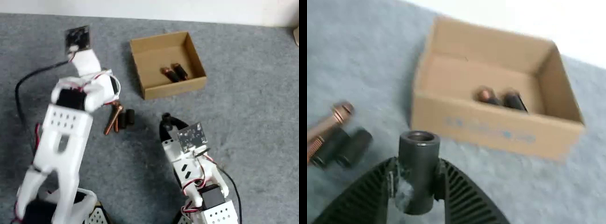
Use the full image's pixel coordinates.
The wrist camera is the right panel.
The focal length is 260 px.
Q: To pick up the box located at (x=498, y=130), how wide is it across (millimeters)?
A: 155 mm
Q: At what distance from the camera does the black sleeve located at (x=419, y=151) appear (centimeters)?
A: 11.7 cm
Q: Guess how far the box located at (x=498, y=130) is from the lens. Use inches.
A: 9.2 in
